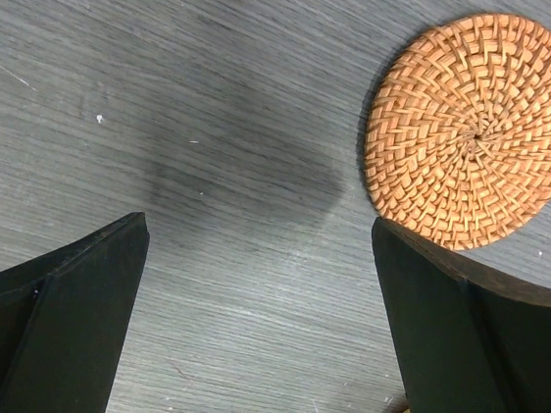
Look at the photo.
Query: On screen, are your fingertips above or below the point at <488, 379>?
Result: Above.
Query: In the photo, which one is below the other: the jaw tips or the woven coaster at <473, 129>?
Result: The jaw tips.
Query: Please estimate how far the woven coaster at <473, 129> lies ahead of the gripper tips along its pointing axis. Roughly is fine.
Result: ~42 millimeters.
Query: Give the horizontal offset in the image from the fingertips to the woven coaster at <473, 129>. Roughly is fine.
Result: 93 millimeters to the right.
